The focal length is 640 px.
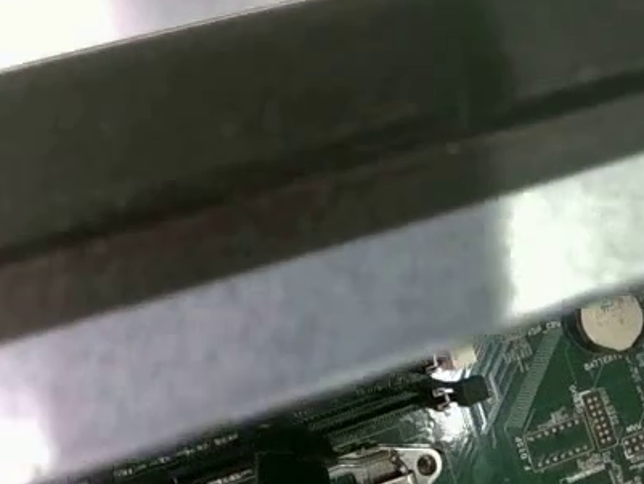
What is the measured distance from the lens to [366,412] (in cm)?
18.2

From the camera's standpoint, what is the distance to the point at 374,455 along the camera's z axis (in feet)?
0.592

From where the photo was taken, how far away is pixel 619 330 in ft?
0.653

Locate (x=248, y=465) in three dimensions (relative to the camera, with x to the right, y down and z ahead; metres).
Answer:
(-0.020, 0.061, 0.174)

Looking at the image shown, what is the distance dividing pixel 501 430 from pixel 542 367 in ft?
0.073

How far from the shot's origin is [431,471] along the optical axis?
18.7cm

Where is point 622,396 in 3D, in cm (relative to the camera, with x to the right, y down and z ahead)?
(9.0, 4.6, 20.4)

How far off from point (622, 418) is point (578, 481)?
0.076 feet

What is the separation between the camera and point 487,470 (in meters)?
0.191

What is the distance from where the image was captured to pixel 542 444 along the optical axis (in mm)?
196

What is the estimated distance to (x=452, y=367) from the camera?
0.573ft

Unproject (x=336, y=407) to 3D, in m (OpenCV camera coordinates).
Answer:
(0.004, 0.045, 0.179)

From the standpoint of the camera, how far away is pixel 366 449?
182mm

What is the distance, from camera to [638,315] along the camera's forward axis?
0.659ft
